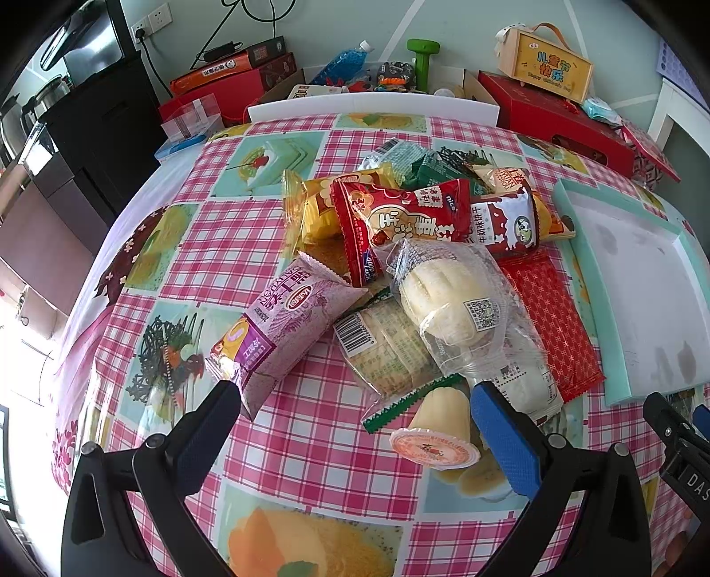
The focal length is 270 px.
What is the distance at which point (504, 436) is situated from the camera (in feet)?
0.25

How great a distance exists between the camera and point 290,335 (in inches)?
5.64

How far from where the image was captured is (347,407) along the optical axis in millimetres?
158

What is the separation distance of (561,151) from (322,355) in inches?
17.02

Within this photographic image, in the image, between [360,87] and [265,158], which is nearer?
[265,158]

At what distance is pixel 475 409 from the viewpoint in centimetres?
10.1

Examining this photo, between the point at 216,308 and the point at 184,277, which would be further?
the point at 184,277

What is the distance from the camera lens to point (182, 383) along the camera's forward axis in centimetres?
17.2

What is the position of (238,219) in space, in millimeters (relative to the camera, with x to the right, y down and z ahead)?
(-116, -86, 246)

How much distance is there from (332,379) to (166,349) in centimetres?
14.5

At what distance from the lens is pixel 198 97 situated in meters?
0.40

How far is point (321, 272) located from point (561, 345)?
17.4 cm

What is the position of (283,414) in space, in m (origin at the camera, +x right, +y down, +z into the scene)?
(-0.044, 0.069, 0.158)

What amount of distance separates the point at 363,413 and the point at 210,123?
60.9 cm

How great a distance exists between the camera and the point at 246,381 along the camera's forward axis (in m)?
0.14

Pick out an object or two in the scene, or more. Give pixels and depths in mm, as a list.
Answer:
- orange foil lid [437, 437]: 108 mm
- purple puffed packet [284, 329]: 143 mm
- pink checked counter [311, 444]: 148 mm

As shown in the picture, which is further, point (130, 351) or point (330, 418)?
point (130, 351)

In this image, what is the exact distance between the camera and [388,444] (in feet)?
0.48
